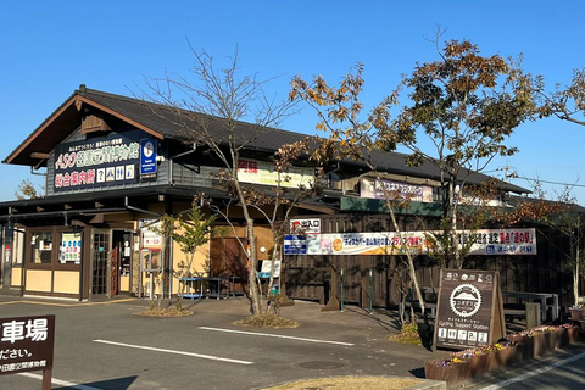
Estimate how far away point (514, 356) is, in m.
9.047
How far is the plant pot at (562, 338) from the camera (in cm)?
1051.6
